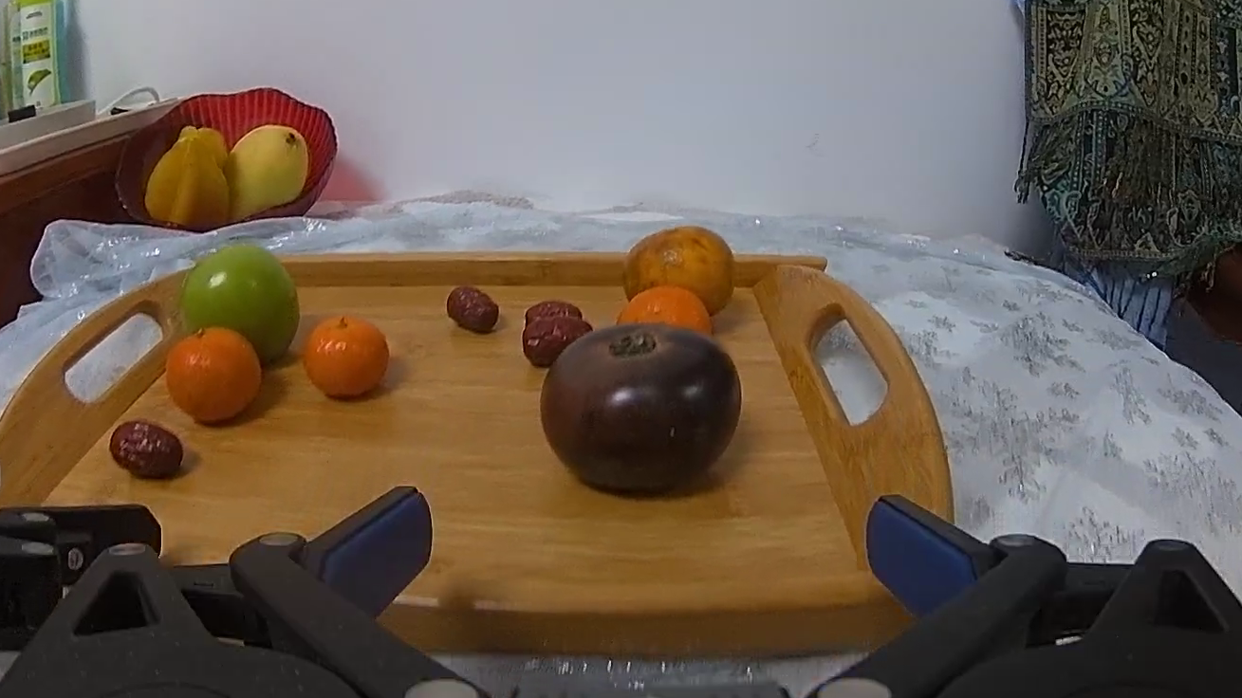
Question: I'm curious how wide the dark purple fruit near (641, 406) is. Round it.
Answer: My estimate is 6 cm.

